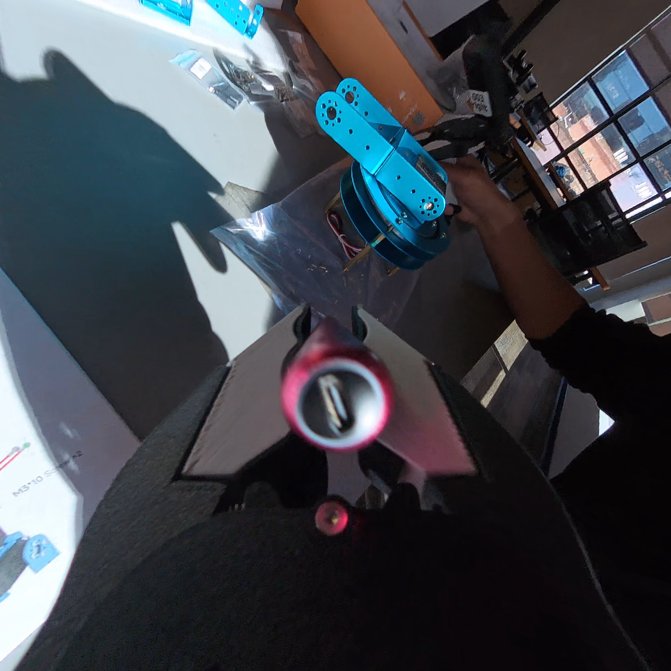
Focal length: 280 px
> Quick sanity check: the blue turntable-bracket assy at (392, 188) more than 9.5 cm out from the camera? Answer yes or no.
Yes.
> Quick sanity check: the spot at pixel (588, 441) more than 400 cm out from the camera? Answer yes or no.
No.
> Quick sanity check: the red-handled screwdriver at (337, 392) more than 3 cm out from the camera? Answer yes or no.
Yes.
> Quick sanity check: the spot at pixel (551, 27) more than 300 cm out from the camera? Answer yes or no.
Yes.
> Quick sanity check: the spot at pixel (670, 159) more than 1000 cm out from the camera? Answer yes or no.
No.
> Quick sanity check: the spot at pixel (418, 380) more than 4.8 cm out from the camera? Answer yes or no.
Yes.
